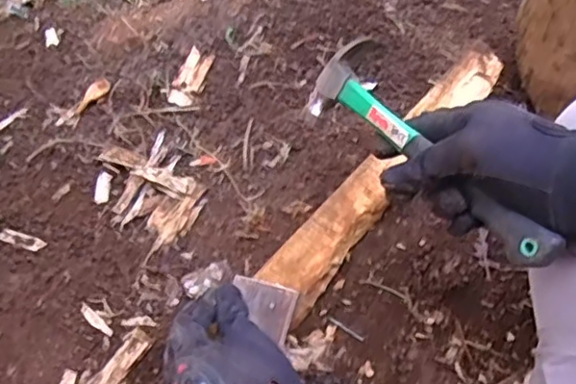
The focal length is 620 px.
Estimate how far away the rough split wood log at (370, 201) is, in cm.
64.1
